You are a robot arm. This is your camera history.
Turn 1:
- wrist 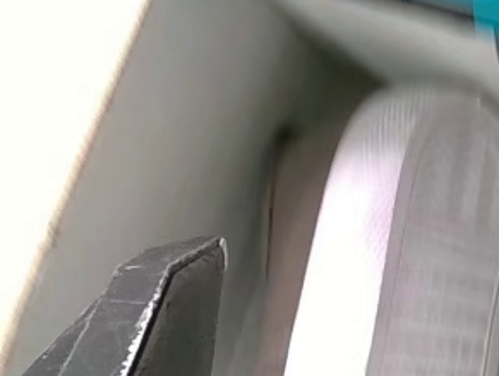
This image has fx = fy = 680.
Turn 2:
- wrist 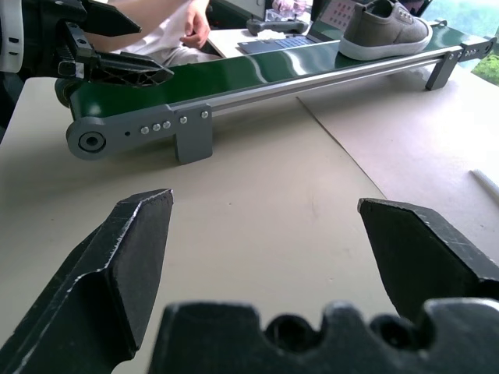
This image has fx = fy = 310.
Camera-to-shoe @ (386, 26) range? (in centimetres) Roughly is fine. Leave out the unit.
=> 38
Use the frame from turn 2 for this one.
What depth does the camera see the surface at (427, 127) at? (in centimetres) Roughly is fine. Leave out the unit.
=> 44
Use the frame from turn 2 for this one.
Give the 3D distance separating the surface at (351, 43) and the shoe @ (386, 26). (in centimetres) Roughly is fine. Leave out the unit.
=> 4
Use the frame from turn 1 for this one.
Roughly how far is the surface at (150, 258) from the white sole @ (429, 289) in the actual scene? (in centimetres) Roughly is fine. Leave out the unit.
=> 11
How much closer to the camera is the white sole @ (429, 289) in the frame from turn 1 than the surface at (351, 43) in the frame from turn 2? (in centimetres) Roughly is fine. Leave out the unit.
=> 23
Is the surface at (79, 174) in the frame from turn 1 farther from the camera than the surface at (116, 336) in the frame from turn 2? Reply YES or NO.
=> YES
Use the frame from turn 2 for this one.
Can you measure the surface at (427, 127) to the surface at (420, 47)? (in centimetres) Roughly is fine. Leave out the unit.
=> 11
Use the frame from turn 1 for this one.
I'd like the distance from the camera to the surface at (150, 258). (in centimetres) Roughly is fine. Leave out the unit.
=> 8
